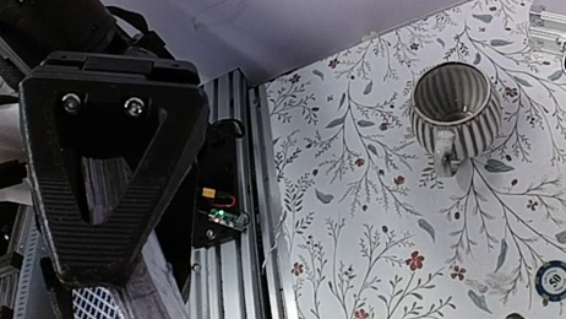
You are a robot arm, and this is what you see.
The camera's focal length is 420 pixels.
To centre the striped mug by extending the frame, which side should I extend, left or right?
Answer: right
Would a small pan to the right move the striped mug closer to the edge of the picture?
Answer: no
